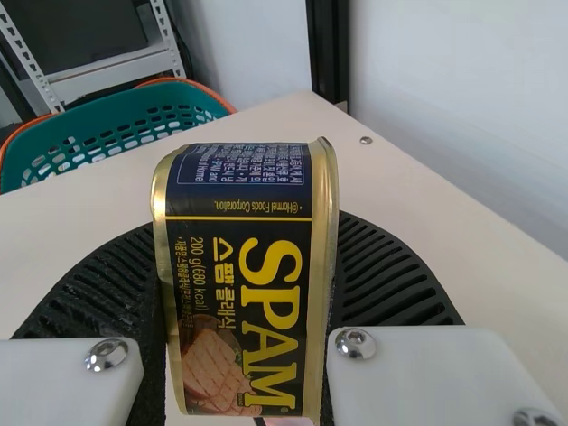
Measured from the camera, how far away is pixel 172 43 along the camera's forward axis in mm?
1246

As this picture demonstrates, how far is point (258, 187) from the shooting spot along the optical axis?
8.6 cm

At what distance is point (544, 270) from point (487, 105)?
150 mm

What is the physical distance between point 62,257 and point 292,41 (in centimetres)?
42.9

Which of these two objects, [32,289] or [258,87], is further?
[258,87]

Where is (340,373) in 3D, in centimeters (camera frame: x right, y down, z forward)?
(0.9, 2.6, 5.8)

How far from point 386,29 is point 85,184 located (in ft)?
1.28

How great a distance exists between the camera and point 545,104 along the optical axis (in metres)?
0.27

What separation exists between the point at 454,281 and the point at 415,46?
24.5cm

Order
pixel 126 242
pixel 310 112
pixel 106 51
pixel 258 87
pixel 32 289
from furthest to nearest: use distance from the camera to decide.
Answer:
pixel 106 51 > pixel 258 87 > pixel 310 112 > pixel 32 289 > pixel 126 242

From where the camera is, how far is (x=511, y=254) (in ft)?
0.88

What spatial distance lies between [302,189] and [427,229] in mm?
243

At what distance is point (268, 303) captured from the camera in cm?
9.2

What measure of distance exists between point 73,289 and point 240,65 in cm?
80.7

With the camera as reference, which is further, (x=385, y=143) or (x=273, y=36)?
(x=273, y=36)

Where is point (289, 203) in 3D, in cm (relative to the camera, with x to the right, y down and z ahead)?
(0.1, -0.2, 8.4)

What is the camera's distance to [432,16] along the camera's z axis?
33.1 centimetres

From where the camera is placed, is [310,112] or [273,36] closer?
[310,112]

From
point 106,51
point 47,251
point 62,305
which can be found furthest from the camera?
point 106,51

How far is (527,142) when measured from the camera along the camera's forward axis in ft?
0.96

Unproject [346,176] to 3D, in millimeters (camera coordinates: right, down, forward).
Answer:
(63, -37, 362)

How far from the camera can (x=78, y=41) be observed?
132.4cm

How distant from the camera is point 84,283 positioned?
8.6 centimetres
